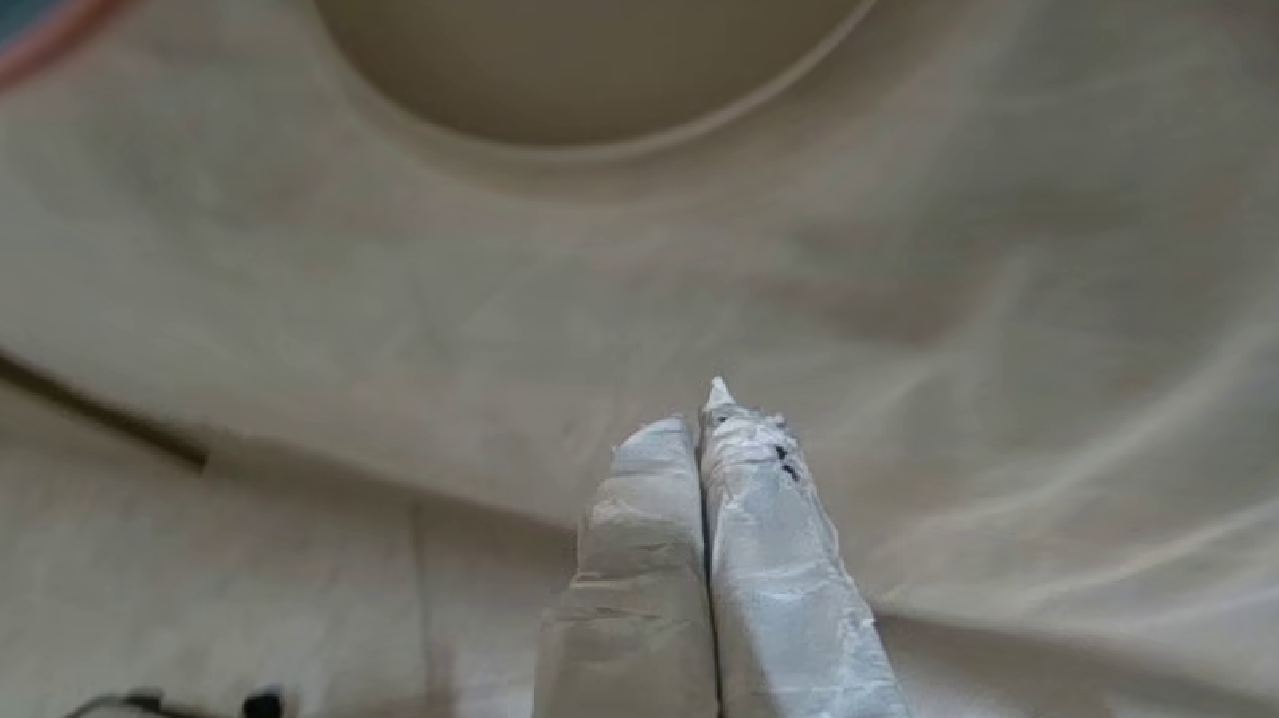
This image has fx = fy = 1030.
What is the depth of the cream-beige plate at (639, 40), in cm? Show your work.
True size ≈ 15.5 cm
Edge pixels: (332, 40), (841, 40)
Size in the image = 841 − 332 = 509 px
Depth = focal length × true size / size in the image = 1030 × 15.5 / 509 = 31.4 cm
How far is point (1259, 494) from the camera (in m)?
0.280
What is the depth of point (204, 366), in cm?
43.5
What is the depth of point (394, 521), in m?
0.812
